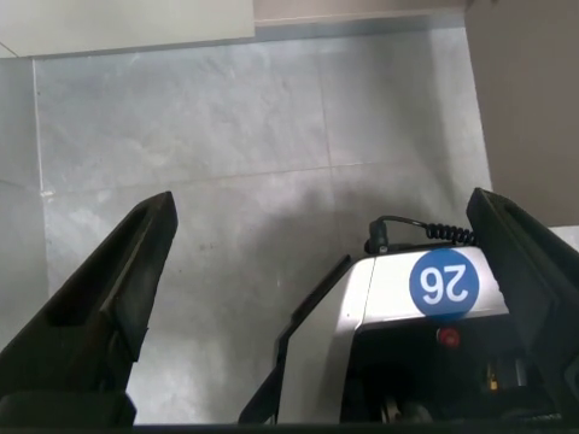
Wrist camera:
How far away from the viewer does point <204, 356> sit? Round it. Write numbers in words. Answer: Seventy-two centimetres
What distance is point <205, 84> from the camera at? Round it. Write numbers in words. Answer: Seventy-five centimetres
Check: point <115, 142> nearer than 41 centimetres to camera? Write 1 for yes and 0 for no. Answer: 0
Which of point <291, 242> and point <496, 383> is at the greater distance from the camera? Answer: Point <291, 242>
